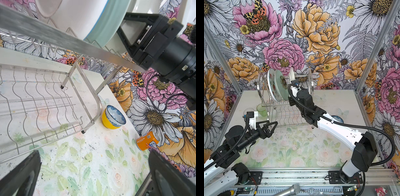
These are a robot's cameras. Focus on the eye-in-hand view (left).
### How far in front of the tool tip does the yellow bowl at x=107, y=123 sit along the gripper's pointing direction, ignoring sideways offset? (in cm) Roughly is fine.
It's 35 centimeters.

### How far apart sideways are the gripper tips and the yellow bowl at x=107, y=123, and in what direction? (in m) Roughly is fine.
Maybe 0.07 meters to the right.

